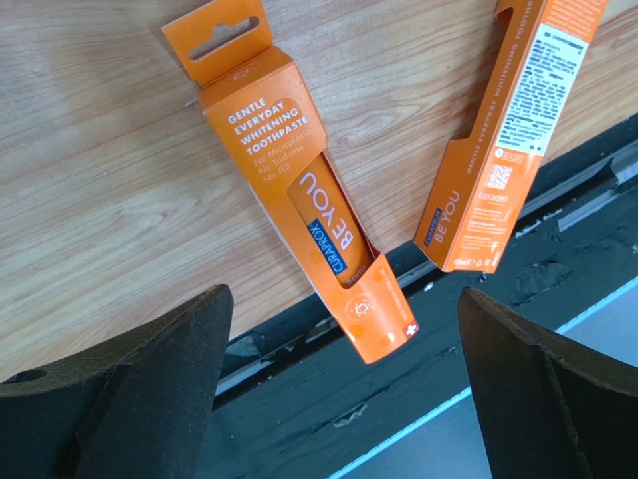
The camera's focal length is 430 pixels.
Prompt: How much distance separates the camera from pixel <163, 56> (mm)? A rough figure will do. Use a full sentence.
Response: In this image, the depth of pixel <163, 56> is roughly 165 mm.

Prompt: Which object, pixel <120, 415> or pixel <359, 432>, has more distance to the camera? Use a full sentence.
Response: Of pixel <120, 415> and pixel <359, 432>, the one farther from the camera is pixel <359, 432>.

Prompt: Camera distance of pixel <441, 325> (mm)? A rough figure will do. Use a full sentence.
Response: Pixel <441, 325> lies at roughly 289 mm from the camera.

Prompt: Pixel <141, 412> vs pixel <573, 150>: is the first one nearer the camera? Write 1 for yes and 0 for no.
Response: 1

